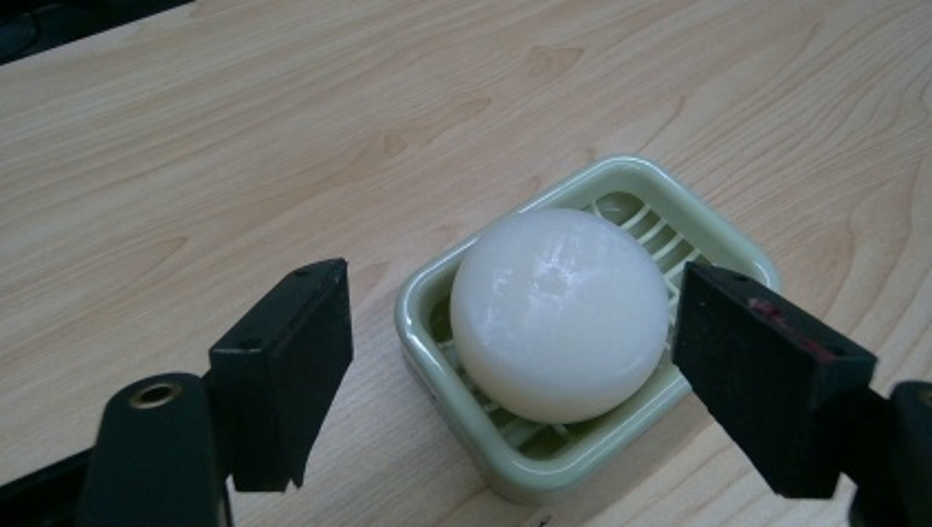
Using the wrist camera's axes, express the position of the white round soap bar at column 557, row 301 relative to the soap dish at column 535, row 457 as left/right, up/down and forward/back distances. Answer: right: 0.5 centimetres, up: 4.8 centimetres and back: 0.9 centimetres
if the fingers only open to 3 centimetres, is the white round soap bar too wide for them? Answer: yes
